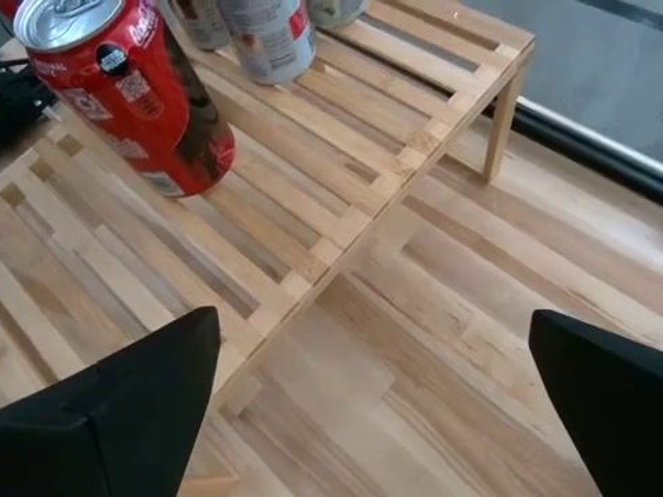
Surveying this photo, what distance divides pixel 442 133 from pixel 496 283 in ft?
0.599

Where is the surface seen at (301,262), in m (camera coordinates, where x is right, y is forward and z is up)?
(-0.017, 0.265, -0.009)

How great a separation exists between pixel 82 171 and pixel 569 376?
34.3cm

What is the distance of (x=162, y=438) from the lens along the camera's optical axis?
78 mm

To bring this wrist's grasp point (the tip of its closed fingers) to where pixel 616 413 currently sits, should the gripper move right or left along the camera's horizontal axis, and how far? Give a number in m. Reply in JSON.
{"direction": "right", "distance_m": 0.037}

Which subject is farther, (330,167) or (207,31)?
(207,31)

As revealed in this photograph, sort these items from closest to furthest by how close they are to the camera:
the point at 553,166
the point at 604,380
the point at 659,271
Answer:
the point at 604,380
the point at 659,271
the point at 553,166

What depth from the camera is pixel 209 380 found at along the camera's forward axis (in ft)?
0.322

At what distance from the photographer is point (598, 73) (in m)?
1.503

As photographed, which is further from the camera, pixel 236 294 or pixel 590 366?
pixel 236 294

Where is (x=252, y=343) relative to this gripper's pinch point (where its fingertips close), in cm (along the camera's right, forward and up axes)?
(-5.8, 14.1, -3.4)

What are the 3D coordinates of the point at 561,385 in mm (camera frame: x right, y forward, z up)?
(49, 92, -29)

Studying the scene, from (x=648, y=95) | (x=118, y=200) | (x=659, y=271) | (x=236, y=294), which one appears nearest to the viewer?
(x=236, y=294)

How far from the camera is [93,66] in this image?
0.657 ft

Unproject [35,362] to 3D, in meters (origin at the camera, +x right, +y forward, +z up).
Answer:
(-0.179, 0.273, -0.069)

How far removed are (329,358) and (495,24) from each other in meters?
0.302

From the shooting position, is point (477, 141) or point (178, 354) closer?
point (178, 354)

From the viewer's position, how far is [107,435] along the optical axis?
6.3cm

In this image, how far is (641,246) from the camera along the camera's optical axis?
396mm

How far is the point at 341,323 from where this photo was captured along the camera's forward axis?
422mm

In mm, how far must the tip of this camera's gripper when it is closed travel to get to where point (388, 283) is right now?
324

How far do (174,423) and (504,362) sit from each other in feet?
1.155

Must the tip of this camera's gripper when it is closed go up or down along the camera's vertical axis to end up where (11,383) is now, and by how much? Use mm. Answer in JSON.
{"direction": "down", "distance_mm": 62}

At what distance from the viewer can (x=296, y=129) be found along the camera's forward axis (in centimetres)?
31.0

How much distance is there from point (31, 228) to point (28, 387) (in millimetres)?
113

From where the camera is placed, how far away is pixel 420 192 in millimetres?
462

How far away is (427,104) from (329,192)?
90 mm
